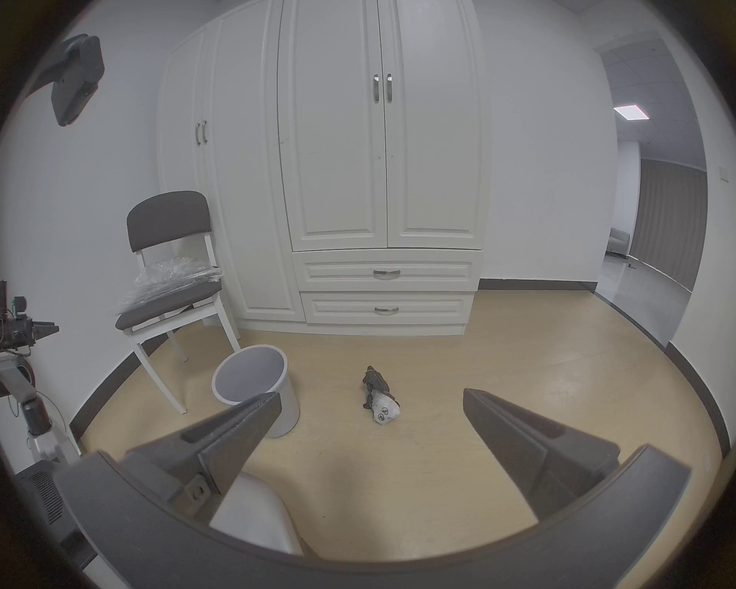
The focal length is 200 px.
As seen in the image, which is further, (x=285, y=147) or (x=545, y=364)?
(x=545, y=364)

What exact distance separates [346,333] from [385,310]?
244 mm

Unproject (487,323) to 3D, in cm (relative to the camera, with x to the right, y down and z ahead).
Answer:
(68.5, 15.8, 103.6)

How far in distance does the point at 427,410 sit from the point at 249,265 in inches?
37.95

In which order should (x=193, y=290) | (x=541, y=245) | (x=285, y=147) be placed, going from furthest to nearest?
(x=541, y=245), (x=285, y=147), (x=193, y=290)

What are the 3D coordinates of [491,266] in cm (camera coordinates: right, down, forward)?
(91.0, -21.1, 131.9)

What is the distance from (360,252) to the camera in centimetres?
77.6

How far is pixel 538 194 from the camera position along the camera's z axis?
3.363 ft

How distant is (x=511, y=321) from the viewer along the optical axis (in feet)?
3.364

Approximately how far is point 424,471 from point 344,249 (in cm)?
80.3

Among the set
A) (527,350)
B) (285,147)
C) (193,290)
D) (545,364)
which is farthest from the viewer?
(527,350)

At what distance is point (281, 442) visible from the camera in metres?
0.509

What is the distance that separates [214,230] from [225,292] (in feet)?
1.102

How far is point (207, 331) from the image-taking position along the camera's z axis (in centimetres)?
103.3

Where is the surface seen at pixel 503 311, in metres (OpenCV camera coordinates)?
(0.864, 0.105, 1.117)

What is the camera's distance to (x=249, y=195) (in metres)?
0.703

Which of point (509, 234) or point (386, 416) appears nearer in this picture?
point (386, 416)

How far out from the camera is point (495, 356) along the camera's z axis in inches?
31.51

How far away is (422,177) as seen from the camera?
2.106 ft

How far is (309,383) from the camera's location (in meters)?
0.735

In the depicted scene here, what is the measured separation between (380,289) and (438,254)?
0.277 metres

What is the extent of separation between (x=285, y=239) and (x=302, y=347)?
512 millimetres
